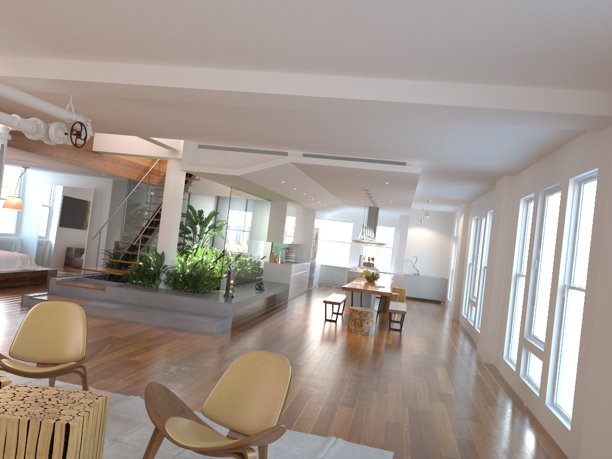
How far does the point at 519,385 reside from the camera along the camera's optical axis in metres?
5.98

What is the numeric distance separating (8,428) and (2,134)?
3.43 m

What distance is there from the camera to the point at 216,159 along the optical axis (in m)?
7.77

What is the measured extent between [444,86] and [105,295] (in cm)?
647

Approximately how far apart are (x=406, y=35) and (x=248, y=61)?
1351 millimetres

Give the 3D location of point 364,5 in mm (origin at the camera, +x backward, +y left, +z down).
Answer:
(-2885, -317, -1218)

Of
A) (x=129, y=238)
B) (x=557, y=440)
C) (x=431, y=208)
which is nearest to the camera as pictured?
(x=557, y=440)

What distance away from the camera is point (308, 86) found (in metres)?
4.22

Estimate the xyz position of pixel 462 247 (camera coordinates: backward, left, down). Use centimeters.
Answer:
(-1228, -362, 42)

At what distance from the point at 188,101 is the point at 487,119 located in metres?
2.64

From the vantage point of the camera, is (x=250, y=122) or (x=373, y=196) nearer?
(x=250, y=122)

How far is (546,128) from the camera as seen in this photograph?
4711 mm

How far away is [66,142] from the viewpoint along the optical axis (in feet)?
18.1

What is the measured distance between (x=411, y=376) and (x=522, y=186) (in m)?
2.89

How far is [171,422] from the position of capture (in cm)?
297

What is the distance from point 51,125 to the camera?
5194mm

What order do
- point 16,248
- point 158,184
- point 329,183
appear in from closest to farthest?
point 329,183 < point 158,184 < point 16,248

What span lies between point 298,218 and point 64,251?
5.78 metres

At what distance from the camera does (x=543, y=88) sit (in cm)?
391

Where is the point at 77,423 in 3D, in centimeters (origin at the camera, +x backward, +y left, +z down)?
(-252, 108, 92)

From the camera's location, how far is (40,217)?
42.1ft

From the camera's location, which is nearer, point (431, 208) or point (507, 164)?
point (507, 164)

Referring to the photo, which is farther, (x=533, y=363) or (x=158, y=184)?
(x=158, y=184)
